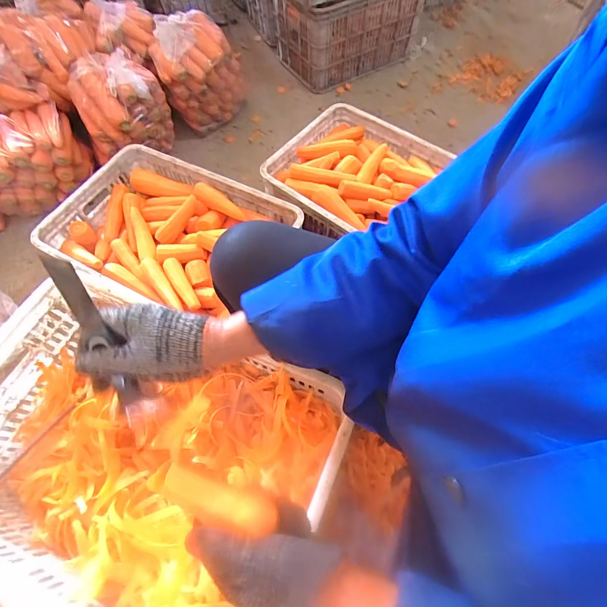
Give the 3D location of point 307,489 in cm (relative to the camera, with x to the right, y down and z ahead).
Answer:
(0.7, 28.5, 52.3)

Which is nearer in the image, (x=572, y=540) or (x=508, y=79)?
(x=572, y=540)

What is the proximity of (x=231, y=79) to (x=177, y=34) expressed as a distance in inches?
9.15

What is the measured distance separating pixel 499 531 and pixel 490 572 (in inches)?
1.37

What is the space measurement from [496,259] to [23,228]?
1.464 metres

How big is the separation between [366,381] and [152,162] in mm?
872

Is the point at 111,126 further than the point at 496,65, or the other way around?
the point at 496,65

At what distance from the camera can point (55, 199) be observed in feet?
3.641

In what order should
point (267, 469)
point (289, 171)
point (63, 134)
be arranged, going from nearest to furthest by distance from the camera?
point (267, 469), point (289, 171), point (63, 134)

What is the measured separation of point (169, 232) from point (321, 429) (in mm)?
579

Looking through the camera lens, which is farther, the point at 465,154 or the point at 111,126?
the point at 111,126

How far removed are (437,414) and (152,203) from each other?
86.1cm

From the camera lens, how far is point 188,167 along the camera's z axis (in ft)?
2.781

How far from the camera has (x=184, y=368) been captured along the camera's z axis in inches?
12.84

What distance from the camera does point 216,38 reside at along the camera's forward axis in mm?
1171

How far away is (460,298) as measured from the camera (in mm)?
250

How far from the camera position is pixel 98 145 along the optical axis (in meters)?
1.128

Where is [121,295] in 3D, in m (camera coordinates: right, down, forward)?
(-0.343, -0.016, 0.643)

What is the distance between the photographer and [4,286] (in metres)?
1.032

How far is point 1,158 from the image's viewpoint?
3.301 ft

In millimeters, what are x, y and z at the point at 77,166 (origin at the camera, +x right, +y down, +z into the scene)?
(-760, -460, 1143)

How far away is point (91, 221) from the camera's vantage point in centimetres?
88.2

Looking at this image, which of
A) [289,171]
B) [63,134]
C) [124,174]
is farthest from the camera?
[63,134]
